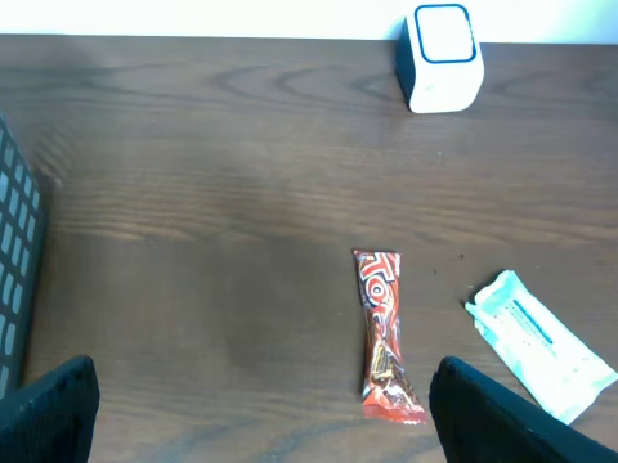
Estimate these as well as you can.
Q1. Would a 15 centimeters slot accommodate the teal packet widthwise?
[A] Yes
[B] No
A1. [A]

